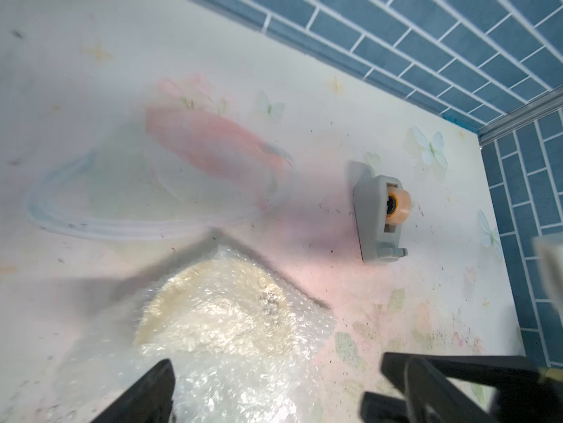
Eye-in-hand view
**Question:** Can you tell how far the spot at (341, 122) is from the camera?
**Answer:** Close to 15 in.

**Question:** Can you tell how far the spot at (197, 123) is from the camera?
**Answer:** Close to 11 in.

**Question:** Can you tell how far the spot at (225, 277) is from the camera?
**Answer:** Close to 10 in.

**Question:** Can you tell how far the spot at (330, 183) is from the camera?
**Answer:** Close to 14 in.

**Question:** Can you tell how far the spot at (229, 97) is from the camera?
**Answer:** Close to 12 in.

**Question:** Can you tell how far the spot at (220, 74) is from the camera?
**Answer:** Close to 12 in.

